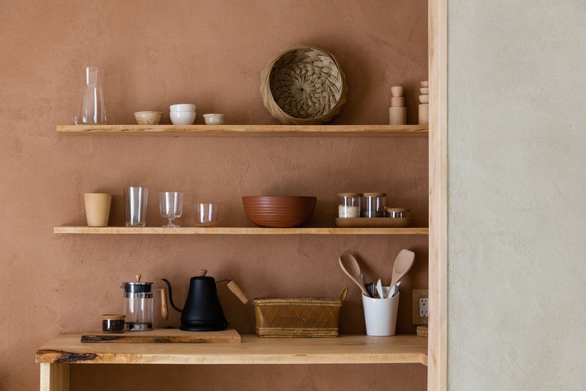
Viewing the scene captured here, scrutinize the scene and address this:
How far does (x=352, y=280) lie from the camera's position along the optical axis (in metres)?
2.73

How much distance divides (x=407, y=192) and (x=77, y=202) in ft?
4.53

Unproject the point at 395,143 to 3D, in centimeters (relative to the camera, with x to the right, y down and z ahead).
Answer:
(44, -22, 277)

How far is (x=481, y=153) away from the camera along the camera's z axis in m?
2.04

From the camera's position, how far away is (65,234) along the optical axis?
8.73ft

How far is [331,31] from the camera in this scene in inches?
109

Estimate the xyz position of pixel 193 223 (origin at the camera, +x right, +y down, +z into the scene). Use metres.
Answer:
(-0.41, 0.12, 2.70)

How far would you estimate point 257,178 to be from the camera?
2.72 metres

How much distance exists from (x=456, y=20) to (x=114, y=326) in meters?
1.65

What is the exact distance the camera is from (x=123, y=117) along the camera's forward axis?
8.83ft

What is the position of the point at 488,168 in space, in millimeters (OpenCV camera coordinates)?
(614, -86, 2035)

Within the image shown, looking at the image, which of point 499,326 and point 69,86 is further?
point 69,86

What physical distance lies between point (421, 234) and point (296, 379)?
79 cm

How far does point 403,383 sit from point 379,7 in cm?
160

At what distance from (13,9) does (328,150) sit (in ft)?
4.67

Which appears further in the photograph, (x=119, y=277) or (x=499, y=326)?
(x=119, y=277)

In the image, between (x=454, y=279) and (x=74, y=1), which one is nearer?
(x=454, y=279)

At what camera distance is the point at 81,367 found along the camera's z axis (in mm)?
2625

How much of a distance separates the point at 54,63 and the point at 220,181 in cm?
84

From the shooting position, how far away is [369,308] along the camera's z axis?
2.62 metres

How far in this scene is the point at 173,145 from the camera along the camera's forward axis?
2713mm
